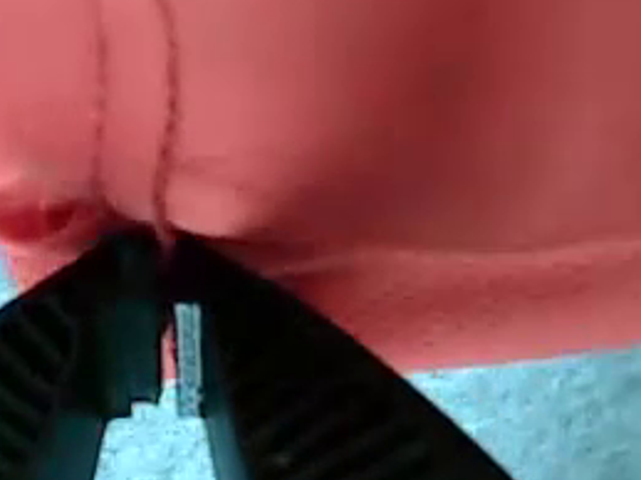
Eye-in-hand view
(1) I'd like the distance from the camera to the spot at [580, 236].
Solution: 144 mm.
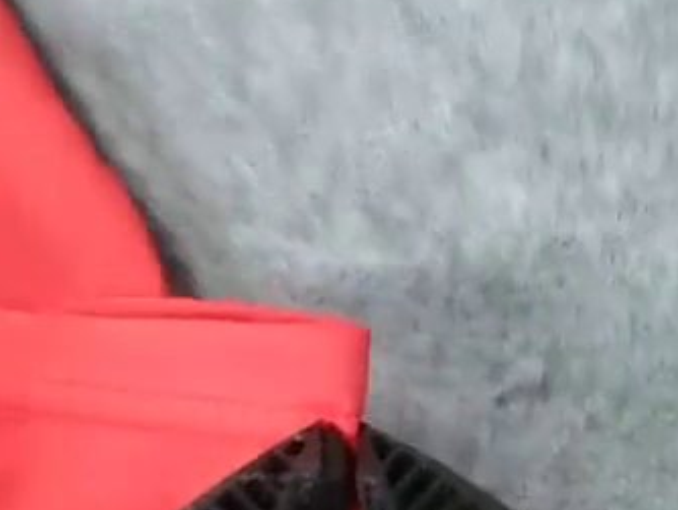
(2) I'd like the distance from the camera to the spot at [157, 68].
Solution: 180 mm.
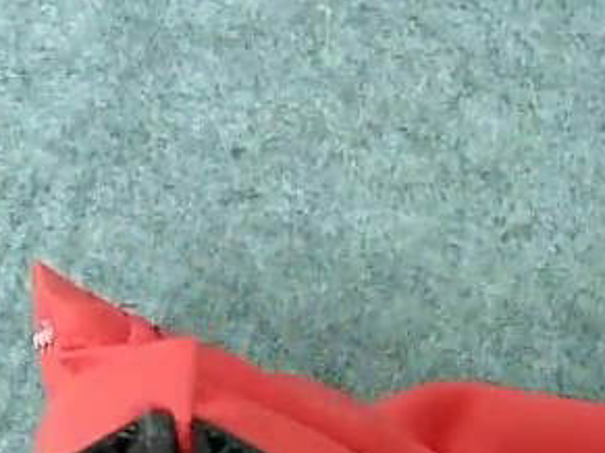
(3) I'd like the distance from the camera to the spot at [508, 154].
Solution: 287 mm.
